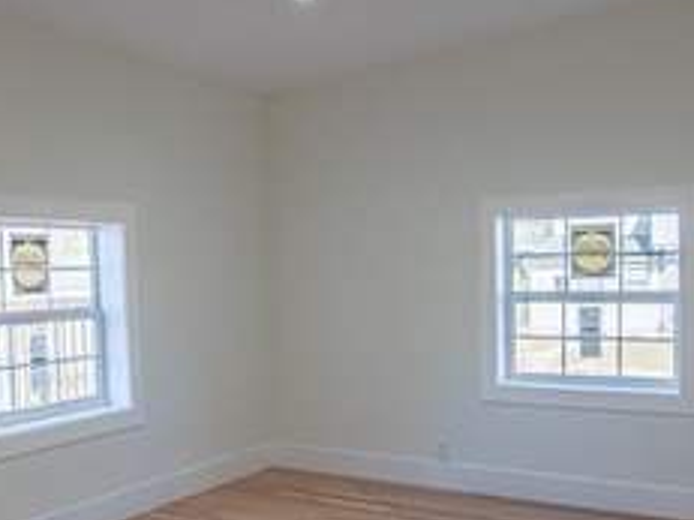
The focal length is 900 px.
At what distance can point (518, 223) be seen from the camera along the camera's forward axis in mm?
5227

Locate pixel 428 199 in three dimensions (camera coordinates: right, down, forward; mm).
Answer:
(460, -341, 5390)

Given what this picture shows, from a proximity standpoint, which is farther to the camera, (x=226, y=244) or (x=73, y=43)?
(x=226, y=244)

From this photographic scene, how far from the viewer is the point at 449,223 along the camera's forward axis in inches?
209

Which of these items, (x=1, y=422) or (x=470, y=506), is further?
(x=470, y=506)

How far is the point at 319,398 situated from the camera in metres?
5.78

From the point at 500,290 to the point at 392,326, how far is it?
0.71 meters

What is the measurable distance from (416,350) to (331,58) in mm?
1779

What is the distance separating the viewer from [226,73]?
5.39 m

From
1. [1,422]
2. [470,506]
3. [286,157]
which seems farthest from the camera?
[286,157]

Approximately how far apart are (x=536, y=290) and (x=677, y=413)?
984mm

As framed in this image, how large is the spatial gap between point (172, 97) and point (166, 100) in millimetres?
59

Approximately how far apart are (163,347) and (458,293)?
5.66ft

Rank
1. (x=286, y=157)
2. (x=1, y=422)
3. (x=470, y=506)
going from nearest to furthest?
(x=1, y=422) → (x=470, y=506) → (x=286, y=157)

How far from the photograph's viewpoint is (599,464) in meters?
4.90

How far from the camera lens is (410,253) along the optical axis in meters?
5.44

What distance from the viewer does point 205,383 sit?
535cm

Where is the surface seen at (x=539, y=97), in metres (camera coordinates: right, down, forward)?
(1.03, -0.87, 5.06)

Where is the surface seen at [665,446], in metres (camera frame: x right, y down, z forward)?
(1.63, 0.97, 4.73)

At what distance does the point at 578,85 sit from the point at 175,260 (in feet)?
7.85

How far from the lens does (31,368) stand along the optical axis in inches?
172

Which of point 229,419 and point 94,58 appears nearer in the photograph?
point 94,58

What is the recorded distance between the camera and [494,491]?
5154 millimetres
